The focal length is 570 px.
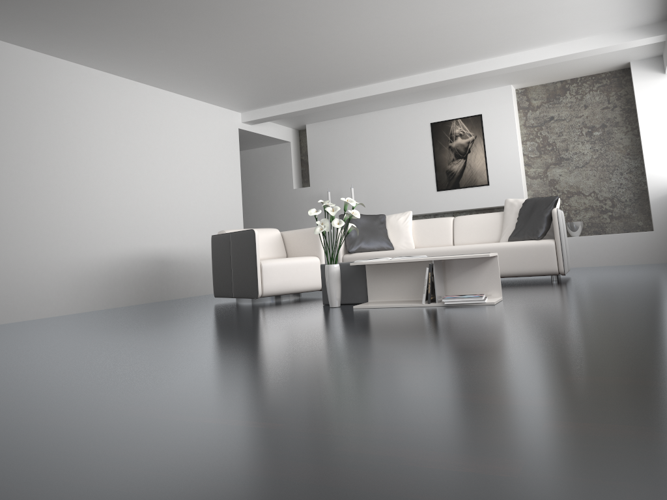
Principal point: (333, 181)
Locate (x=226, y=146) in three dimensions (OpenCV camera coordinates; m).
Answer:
(-1.47, -0.48, 7.88)

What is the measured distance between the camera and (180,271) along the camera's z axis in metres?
6.80

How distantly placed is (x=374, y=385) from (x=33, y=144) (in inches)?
187

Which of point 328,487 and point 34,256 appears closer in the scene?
point 328,487

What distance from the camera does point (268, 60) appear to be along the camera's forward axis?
6.18 m

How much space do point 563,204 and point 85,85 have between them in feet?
19.8

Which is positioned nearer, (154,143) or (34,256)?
(34,256)

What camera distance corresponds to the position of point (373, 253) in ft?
19.4

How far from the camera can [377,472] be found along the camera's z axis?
39.5 inches

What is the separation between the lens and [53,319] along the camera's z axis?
498 centimetres

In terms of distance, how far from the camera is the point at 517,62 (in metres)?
6.49

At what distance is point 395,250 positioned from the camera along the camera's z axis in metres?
5.86

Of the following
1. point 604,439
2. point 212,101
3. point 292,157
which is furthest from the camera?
point 292,157

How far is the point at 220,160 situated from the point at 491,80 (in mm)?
3751

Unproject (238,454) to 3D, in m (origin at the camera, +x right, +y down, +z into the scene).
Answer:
(-0.19, 0.55, 1.15)

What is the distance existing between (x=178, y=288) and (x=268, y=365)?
4942 mm

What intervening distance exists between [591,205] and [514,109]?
160 cm

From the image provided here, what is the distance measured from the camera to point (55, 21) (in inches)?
191

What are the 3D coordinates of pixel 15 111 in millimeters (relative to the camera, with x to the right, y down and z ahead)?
(-2879, -631, 5200)

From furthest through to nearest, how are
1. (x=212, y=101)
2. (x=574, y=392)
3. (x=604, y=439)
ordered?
(x=212, y=101)
(x=574, y=392)
(x=604, y=439)

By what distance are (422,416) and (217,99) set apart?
6.61m

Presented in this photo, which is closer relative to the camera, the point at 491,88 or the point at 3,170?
the point at 3,170

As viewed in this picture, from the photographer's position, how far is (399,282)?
4.16m
